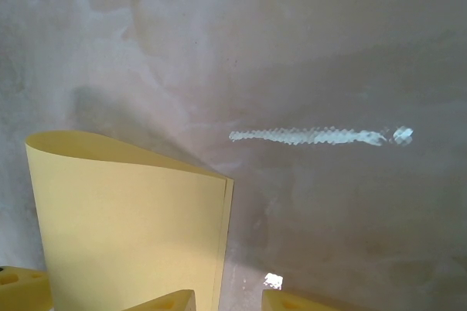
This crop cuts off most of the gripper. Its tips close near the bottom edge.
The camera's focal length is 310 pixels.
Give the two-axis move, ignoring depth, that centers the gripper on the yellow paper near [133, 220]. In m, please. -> 0.034 metres left, 0.016 metres up.
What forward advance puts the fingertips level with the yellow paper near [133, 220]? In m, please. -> 0.024 metres.
